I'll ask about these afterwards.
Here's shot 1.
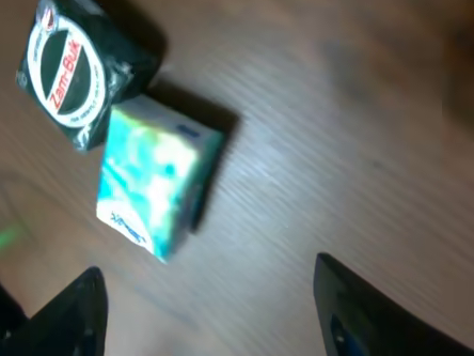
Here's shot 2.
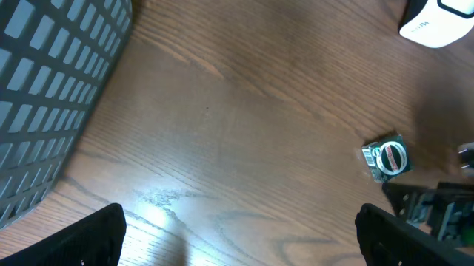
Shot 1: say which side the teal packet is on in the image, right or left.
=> left
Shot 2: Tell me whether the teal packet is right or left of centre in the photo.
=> right
